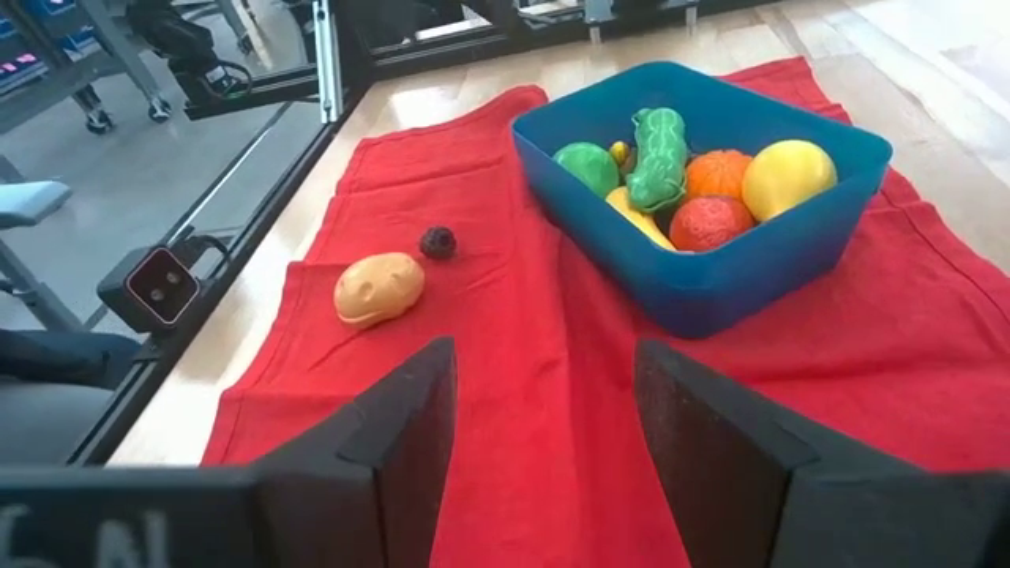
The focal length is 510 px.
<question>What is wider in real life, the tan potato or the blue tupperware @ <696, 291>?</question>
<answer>blue tupperware</answer>
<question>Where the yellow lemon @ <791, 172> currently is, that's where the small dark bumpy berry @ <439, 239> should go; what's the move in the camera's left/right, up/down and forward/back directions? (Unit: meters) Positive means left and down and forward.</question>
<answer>[-0.187, -0.024, -0.103]</answer>
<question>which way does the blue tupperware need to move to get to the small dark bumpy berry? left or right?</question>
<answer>left</answer>
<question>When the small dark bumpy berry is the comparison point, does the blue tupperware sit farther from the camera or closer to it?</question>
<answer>closer</answer>
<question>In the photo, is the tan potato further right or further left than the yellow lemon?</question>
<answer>left</answer>
